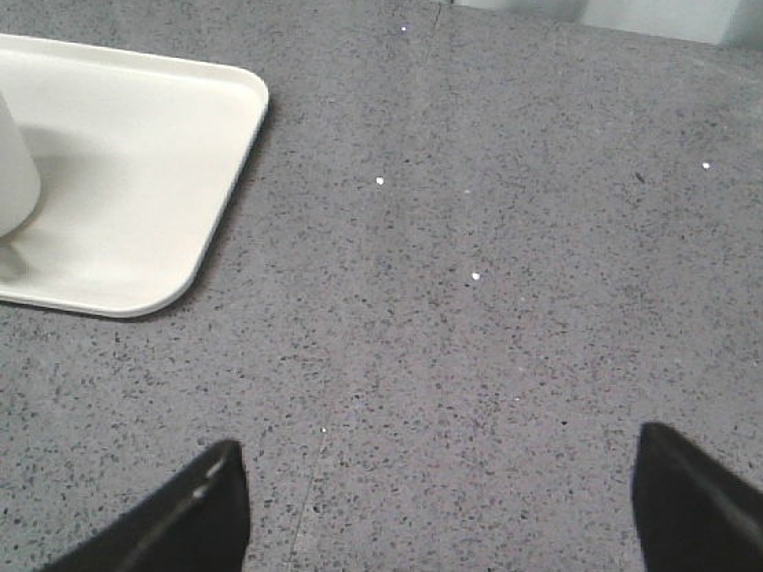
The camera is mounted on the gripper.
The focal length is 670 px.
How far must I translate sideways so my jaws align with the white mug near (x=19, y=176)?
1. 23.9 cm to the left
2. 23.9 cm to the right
1
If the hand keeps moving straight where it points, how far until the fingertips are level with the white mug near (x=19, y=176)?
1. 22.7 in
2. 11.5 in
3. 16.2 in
2
